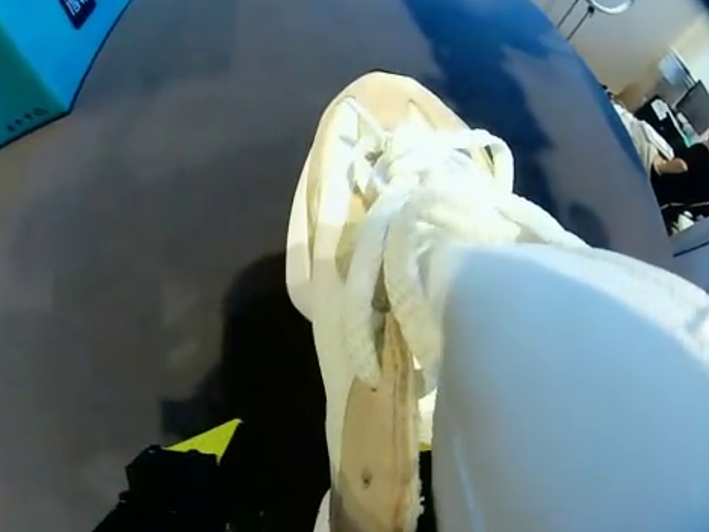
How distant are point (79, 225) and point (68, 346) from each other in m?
0.076

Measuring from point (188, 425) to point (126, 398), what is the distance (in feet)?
0.126

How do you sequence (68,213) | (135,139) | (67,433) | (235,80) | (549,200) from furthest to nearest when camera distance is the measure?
1. (549,200)
2. (235,80)
3. (135,139)
4. (68,213)
5. (67,433)

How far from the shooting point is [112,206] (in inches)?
5.93

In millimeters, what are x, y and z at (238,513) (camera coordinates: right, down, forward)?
(-56, 127, 120)

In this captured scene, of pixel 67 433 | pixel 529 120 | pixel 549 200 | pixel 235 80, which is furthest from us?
pixel 529 120

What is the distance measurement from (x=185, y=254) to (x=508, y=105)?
0.908 feet

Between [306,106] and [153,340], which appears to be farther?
[306,106]

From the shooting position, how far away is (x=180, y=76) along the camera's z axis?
0.185m

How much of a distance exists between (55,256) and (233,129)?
0.142 meters

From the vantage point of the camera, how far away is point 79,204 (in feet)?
0.480

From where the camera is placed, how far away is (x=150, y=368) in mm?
133

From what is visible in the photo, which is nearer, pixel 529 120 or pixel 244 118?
pixel 244 118

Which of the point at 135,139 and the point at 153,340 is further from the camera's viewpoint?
the point at 135,139

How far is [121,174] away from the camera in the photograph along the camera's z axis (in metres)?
0.157

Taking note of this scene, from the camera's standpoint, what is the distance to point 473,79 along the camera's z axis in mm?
233

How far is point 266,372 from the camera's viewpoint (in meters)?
0.144

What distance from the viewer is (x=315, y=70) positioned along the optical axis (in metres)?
0.202

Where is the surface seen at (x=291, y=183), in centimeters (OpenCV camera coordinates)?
(-3.4, -4.7, 17.3)

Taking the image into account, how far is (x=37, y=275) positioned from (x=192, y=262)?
0.119 meters

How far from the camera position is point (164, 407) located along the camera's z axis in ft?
0.422

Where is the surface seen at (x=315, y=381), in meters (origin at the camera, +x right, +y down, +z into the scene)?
(-0.018, 0.056, 0.148)

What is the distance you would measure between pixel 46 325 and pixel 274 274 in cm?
15.0
